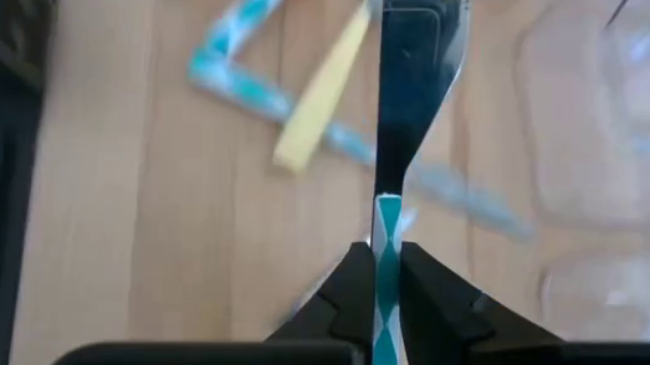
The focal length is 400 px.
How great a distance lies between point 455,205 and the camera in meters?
0.25

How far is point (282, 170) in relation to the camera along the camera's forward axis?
0.22 metres

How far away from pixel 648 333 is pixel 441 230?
0.18 meters

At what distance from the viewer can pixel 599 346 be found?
0.03m

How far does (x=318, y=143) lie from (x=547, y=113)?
0.563 feet

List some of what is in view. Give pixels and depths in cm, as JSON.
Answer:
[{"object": "utensil", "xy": [407, 102], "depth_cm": 9.8}]

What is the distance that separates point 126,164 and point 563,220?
273mm

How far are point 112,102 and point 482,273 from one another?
0.23 metres

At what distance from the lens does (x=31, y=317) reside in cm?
18.2

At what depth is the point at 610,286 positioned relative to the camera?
27.0cm

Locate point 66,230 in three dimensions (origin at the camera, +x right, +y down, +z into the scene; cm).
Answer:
(-12.0, 2.2, 19.2)

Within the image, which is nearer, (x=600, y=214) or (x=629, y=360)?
(x=629, y=360)

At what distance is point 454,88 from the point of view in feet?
0.86

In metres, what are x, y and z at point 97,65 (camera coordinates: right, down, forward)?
(-0.114, -0.059, 0.209)

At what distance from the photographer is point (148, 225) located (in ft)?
0.66

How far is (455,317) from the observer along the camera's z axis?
0.06 metres

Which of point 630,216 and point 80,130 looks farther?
point 630,216

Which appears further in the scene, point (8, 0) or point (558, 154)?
point (558, 154)
